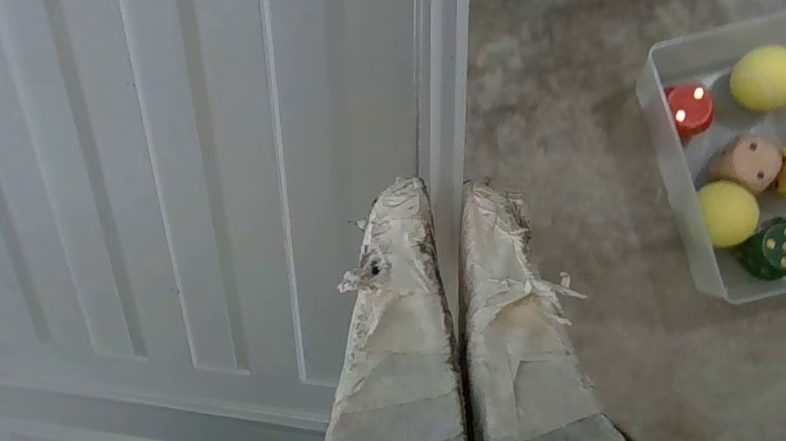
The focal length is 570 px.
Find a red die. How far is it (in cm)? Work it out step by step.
Location: (689, 98)
Edges: (686, 84), (698, 133)
Size in the image = √((698 - 686)² + (133 - 84)²) = 50 px
Physical size ≈ 5.1 cm
Distance from the camera = focal length · physical size / size in the image = 570 · 5.1 / 50 = 58.1 cm
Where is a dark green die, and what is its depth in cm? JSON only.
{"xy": [774, 253], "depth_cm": 54.9}
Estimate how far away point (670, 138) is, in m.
0.558
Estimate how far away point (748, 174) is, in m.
0.558
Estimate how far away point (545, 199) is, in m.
0.624
